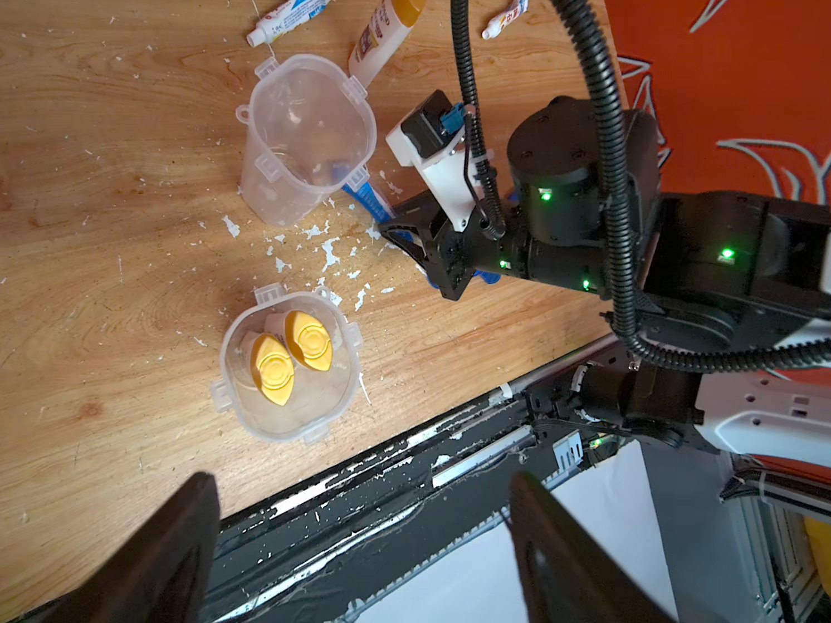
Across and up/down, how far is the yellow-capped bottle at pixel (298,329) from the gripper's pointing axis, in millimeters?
Move the gripper 40 millimeters to the left and 46 millimeters down.

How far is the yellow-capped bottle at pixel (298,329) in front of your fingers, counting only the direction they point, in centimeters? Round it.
About 14 centimeters.

